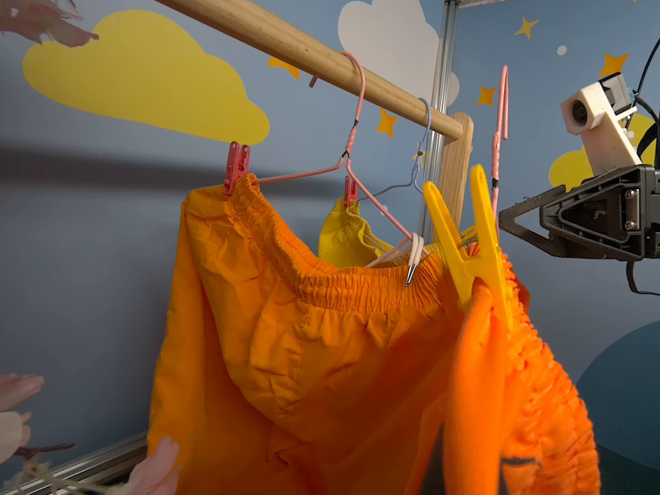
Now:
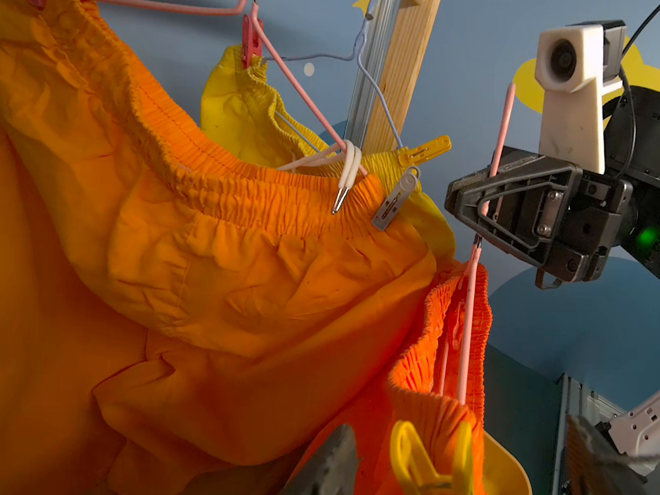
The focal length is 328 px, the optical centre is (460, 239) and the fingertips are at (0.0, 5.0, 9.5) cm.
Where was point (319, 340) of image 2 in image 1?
[399, 415]
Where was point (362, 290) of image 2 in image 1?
[433, 353]
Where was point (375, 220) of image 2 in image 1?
[439, 289]
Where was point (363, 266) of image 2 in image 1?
[432, 329]
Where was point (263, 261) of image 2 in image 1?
[355, 339]
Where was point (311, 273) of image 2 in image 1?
[392, 341]
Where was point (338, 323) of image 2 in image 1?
[417, 389]
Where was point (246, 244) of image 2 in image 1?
[344, 325]
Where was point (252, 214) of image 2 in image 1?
[348, 300]
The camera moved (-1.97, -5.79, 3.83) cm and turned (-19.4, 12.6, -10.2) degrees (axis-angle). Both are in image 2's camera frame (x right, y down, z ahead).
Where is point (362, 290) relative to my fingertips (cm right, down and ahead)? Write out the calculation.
In image 1: (433, 353)
Lens distortion: small
With the camera's turn undone = (433, 353) rotated by (19.4, -12.6, 10.2) degrees = (351, 227)
Shift in y = 227 - 290 = -63 px
Pixels from centre = 227 - 239 = -12 px
Depth = (focal length * move down - pixels from centre * move ahead) / shift = (328 * (-5.79) - (-12) * 3.83) / (-63) = (-1899.12 - (-45.96)) / (-63) = -1853.16 / (-63) = 29.4 cm
Right of the camera: about -8.7 cm
Down from the camera: about 4.2 cm
Offset = (right, down, depth) - fingertips = (-8.7, 4.2, 29.4) - (0.0, 5.0, 9.5) = (-8.7, -0.8, 19.9) cm
Between the fingers? no
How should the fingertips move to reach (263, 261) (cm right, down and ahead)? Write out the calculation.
In image 1: (355, 339)
Lens distortion: small, but non-square pixels can throw off triangulation
Depth: about 26.6 cm
Right of the camera = (x - centre x) * depth / focal length = (263 - 460) * 26.6 / 328 = -16.0 cm
Down from the camera = (y - centre y) * depth / focal length = (261 - 239) * 26.6 / 328 = 1.8 cm
Offset = (right, down, depth) - fingertips = (-16.0, 1.8, 26.6) - (0.0, 5.0, 9.5) = (-16.0, -3.2, 17.1) cm
Between the fingers? no
